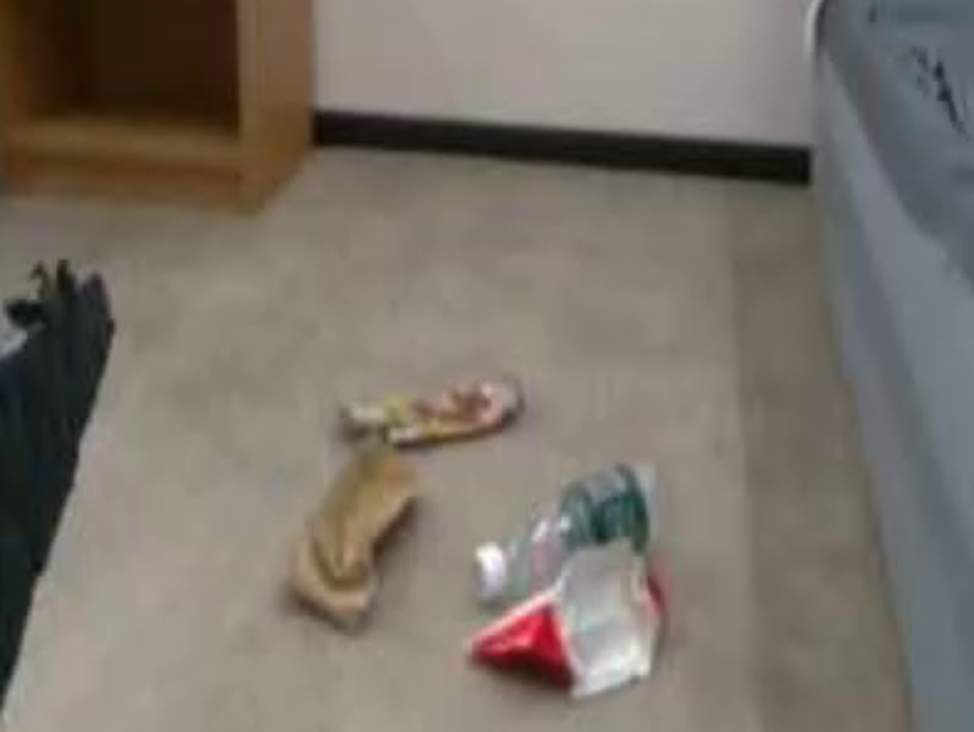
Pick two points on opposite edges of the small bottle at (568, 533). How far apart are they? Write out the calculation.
Real size ~ 16.1 cm
Opposite edges: (476, 570), (657, 498)
Size in the image = sqrt((657 - 476)**2 + (570 - 498)**2) = 195 px
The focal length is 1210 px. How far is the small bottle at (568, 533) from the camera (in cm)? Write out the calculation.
Depth = focal length * real size / size in the image = 1210 * 16.1 / 195 = 99.9 cm
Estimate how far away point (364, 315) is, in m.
1.474
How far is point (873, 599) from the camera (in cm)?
102.9
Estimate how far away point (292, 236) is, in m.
1.689
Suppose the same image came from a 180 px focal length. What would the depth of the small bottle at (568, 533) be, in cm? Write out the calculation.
Depth = focal length * real size / size in the image = 180 * 16.1 / 195 = 14.9 cm
